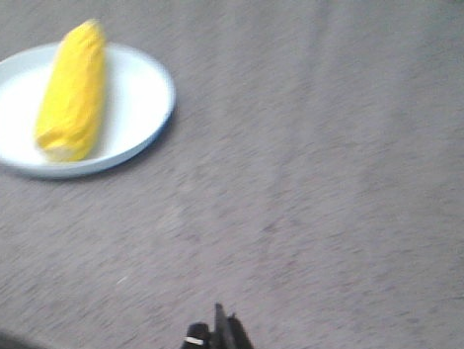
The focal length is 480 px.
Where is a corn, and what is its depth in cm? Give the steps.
Position in the image: (69, 116)
Edge pixels: (48, 84), (104, 98)
Size in pixels = √((104 − 48)² + (98 − 84)²) = 58 px
Real size ≈ 4.7 cm
Depth = focal length × real size / size in pixels = 480 × 4.7 / 58 = 38.9 cm
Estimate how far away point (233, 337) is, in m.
0.103
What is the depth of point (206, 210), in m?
0.391
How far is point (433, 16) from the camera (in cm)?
63.1
